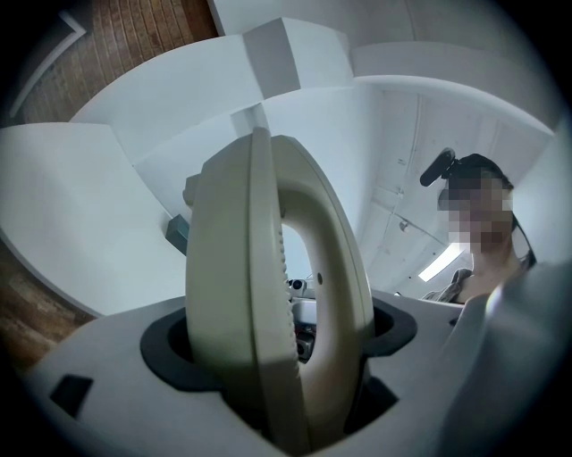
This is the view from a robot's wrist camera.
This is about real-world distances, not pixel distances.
Kindly provide the distance between the spot at [185, 162] and the spot at [288, 157].
roughly 57.5 cm

Of the spot at [322, 235] and the spot at [185, 162], is the latter farther from the camera? (Y/N)
Y

In three-dimensional space, how far apart are the spot at [296, 126] and the spot at [336, 276]?
roughly 61.0 cm

Hey, which is nearer the camera, the spot at [296, 126] or the spot at [336, 276]?
the spot at [336, 276]

Camera distance of the spot at [243, 175]?
roughly 8.2 cm

Along the viewing direction, how far away is the spot at [288, 157]?
roughly 9.4 cm

How far away does the spot at [232, 150] sit from the point where this was shot?
roughly 9.2 cm

